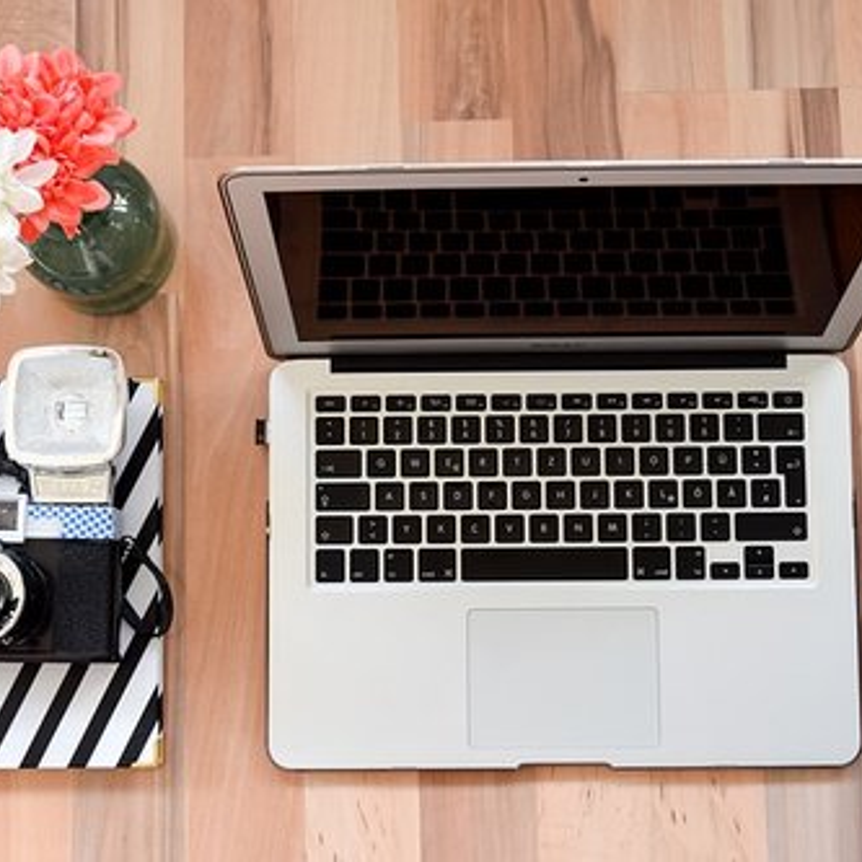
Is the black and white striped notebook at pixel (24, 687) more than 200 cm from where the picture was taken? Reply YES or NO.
NO
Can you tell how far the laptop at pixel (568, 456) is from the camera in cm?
112.7 cm
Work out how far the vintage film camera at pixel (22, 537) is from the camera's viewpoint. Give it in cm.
111.6 cm
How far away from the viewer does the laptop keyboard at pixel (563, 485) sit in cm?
112.5 cm
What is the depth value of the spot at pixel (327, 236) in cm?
101.1 cm
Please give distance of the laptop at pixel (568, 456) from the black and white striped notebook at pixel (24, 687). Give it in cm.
32.2 cm
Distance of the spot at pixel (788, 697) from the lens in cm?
112.7 cm
